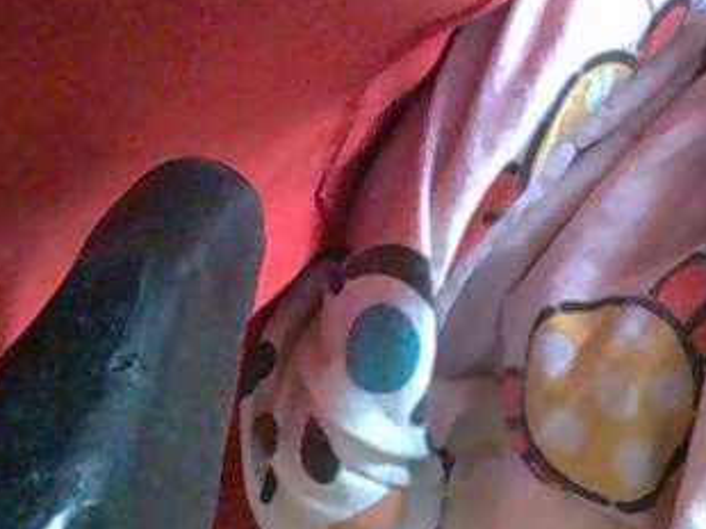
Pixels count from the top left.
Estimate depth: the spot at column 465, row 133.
Around 11.2 inches.
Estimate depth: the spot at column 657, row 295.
Around 11.0 inches.
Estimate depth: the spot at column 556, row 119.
Around 11.3 inches.
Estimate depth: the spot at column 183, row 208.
Around 3.4 inches.
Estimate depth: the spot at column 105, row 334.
Around 2.7 inches.
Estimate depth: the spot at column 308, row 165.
Around 9.2 inches.
